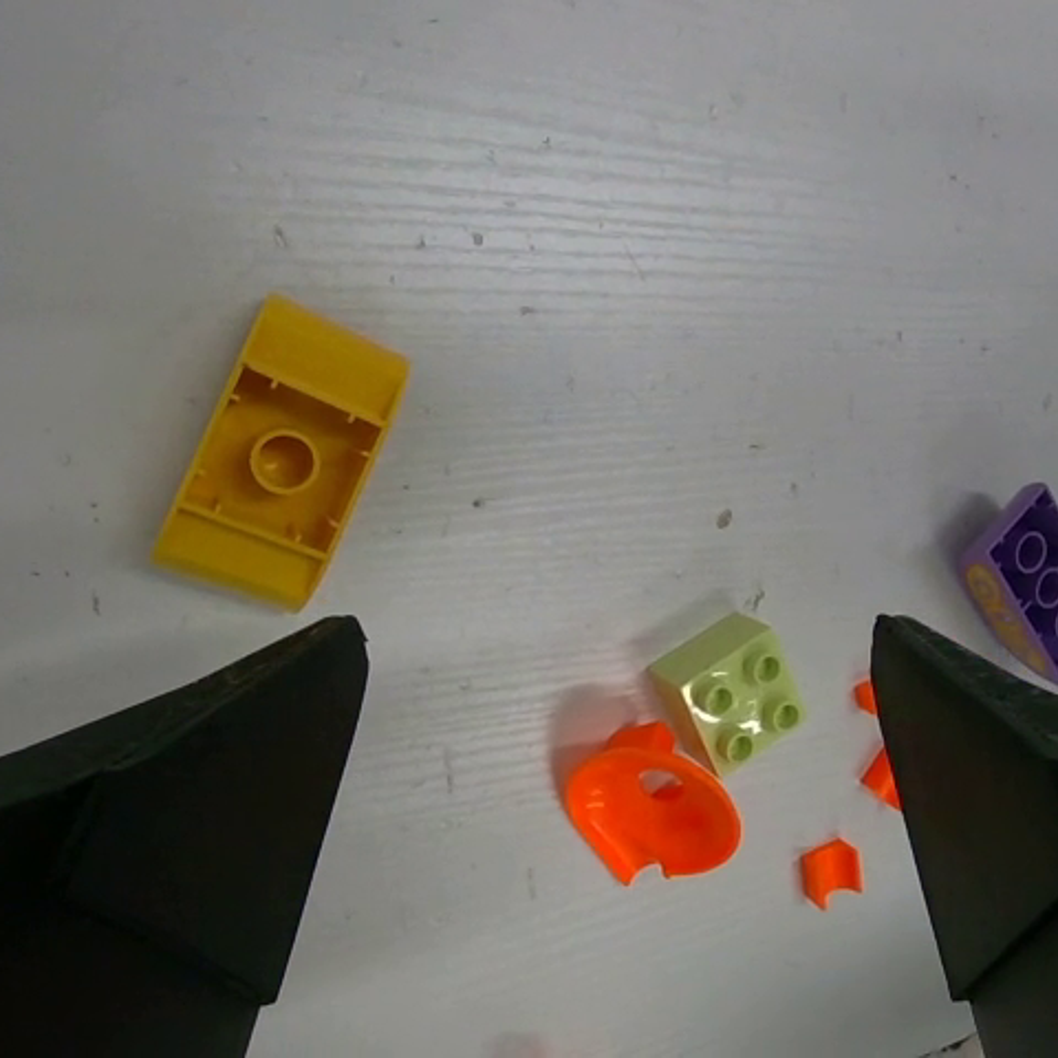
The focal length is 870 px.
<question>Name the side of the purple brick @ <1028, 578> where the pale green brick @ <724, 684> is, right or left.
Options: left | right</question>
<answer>left</answer>
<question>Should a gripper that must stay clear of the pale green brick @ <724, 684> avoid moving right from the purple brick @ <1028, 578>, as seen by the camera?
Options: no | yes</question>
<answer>no</answer>
